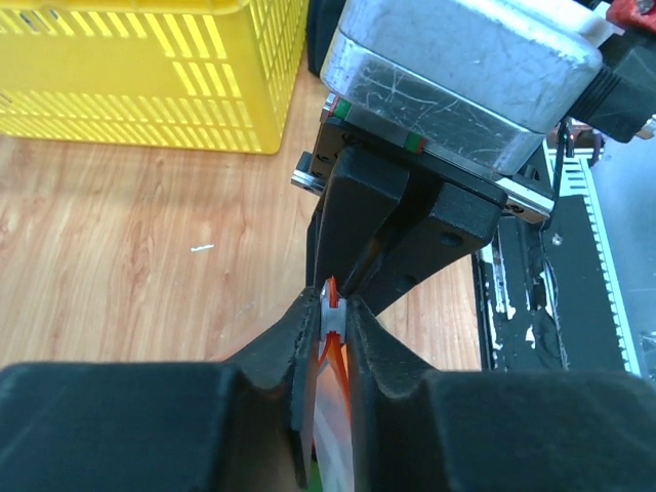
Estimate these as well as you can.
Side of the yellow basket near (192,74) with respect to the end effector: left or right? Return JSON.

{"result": "left"}

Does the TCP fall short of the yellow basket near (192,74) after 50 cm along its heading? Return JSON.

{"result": false}

